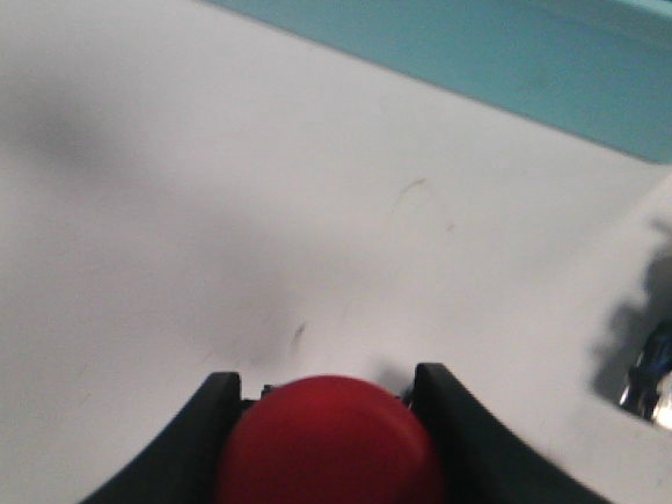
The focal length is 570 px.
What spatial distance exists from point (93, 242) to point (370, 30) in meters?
0.14

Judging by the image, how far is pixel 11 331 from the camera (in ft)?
0.76

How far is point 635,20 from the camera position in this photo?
0.503 ft

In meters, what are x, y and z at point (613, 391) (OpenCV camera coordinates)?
(0.109, 0.055, 0.227)

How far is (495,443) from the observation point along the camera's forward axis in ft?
0.25

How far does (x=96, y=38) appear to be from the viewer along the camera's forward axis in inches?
9.43

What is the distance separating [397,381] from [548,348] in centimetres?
6.2

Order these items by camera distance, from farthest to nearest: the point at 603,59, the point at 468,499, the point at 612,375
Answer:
1. the point at 612,375
2. the point at 603,59
3. the point at 468,499

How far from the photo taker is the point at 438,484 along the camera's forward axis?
0.09 metres

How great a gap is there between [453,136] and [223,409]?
0.18 metres

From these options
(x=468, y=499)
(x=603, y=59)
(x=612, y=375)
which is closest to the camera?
(x=468, y=499)

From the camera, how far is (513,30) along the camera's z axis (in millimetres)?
183

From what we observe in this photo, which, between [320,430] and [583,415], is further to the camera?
[583,415]

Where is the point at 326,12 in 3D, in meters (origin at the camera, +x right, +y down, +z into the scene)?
(-0.004, -0.095, 0.221)

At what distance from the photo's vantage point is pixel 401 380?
0.758 ft

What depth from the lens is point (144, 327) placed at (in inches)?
9.16

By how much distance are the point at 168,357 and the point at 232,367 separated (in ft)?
0.09

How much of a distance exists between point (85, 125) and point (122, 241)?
0.168ft

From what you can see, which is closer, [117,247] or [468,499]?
[468,499]

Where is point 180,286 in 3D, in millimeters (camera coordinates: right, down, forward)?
(-63, 14, 234)

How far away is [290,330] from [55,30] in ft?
0.53

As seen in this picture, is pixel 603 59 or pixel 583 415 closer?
pixel 603 59

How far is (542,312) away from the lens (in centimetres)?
23.1
